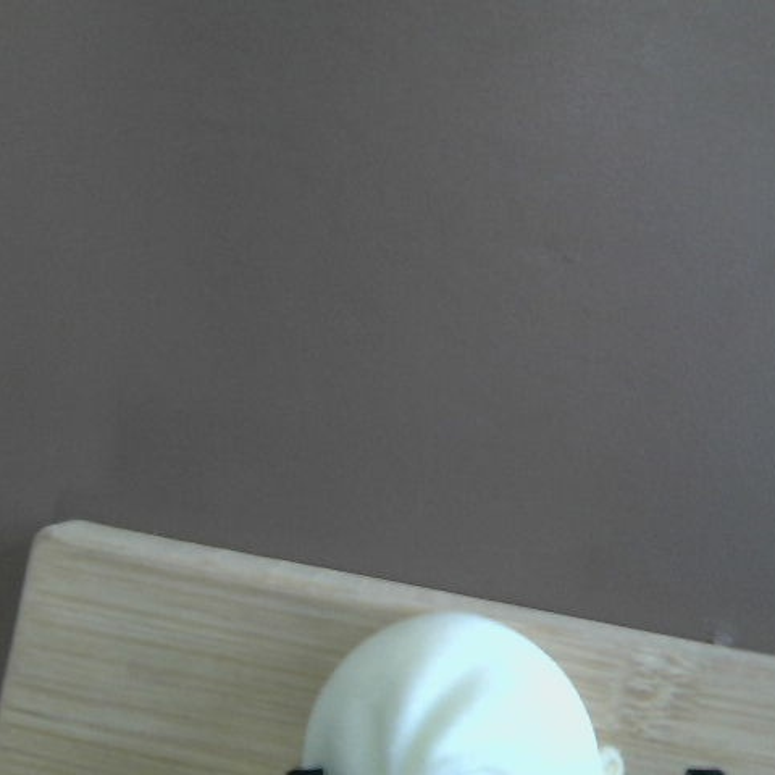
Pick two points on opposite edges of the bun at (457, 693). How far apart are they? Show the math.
Actual size ≈ 5.2 cm
Edges: (320, 693), (578, 693)
Size in pixels = 578 - 320 = 258 px
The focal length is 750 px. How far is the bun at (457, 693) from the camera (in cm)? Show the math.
Depth = focal length × actual size / size in pixels = 750 × 5.2 / 258 = 15.1 cm
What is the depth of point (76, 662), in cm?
17.0
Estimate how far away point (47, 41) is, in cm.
19.7
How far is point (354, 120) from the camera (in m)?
0.193
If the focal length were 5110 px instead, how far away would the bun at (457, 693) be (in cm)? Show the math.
Depth = focal length × actual size / size in pixels = 5110 × 5.2 / 258 = 103.0 cm
